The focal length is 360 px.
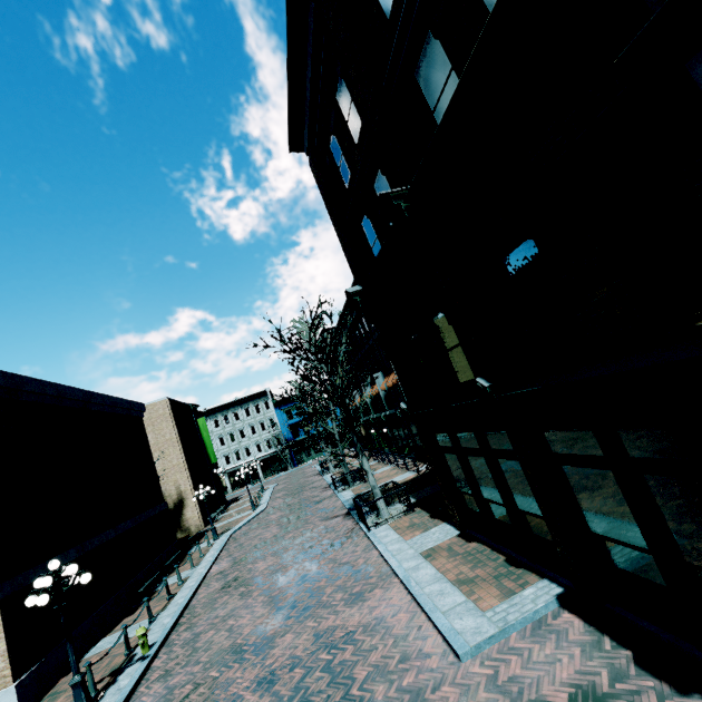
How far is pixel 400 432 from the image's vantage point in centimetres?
2917

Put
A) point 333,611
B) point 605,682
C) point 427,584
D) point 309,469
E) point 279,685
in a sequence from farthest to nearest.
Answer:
point 309,469 > point 333,611 > point 427,584 > point 279,685 > point 605,682

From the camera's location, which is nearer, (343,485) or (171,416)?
(343,485)

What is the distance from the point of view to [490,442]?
812cm

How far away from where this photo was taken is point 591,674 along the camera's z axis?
5.07 metres

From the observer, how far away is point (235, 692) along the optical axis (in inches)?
300

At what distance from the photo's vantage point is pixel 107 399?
66.5 ft

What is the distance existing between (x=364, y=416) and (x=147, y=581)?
22.6 m

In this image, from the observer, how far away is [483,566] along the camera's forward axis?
28.3ft

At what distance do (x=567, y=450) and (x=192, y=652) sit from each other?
37.4 ft

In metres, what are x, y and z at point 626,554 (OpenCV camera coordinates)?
(4.26, 3.15, 5.49)

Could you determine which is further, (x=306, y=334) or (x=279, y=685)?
(x=306, y=334)

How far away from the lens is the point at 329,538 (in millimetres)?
15491

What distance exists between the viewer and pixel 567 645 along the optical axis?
5.68 metres

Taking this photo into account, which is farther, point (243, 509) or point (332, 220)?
point (243, 509)

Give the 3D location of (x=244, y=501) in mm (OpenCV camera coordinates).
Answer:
(-11278, 15992, 37729)

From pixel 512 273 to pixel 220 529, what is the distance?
28506 millimetres

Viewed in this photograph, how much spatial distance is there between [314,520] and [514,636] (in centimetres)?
1465

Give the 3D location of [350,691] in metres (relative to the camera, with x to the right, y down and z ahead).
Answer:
(-0.01, 6.17, 6.44)

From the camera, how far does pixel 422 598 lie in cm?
815

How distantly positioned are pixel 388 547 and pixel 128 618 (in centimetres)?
1160

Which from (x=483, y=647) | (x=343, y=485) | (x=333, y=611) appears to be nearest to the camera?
(x=483, y=647)

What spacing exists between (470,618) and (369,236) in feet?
32.7
